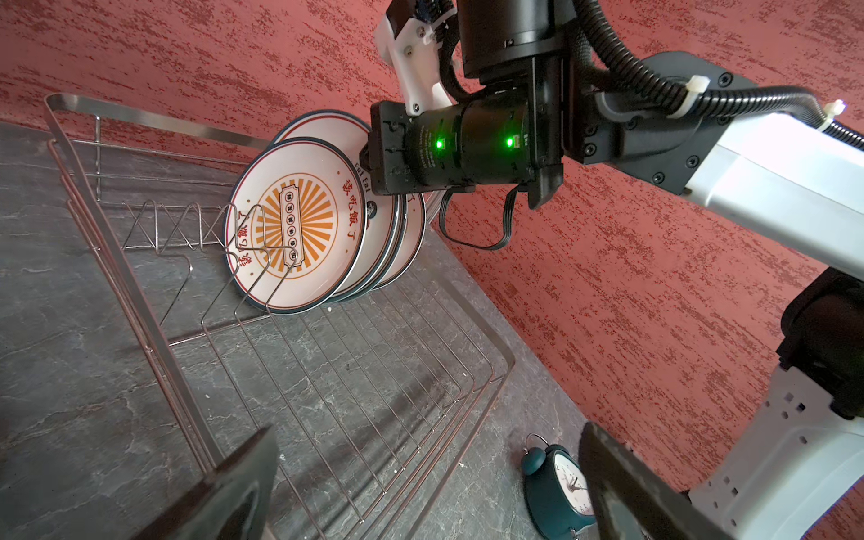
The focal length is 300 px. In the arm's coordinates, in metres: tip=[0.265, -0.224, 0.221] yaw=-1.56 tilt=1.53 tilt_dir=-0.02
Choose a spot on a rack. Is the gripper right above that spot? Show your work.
Rack: pixel (373, 377)
Going straight down, the gripper lands: below the picture
Offset right in the picture ≈ 0.061 m
Offset up in the picture ≈ 0.209 m
Picture right, in the arm's axes = (cos(yaw), sin(yaw)) = (cos(-1.56), sin(-1.56)) = (0.011, -1.000)
Picture up, in the arm's axes = (-sin(yaw), cos(yaw)) = (1.000, 0.011)
Move = offset right × picture right + offset up × picture up = 0.061 × (0.011, -1.000) + 0.209 × (1.000, 0.011) = (0.210, -0.059) m
Goal = tip + move = (0.265, -0.224) + (0.210, -0.059) = (0.475, -0.283) m
Length of the move = √(0.210² + (-0.059)²) = 0.218 m
Lined up (within 0.02 m)? 0.218 ≥ 0.02, so no
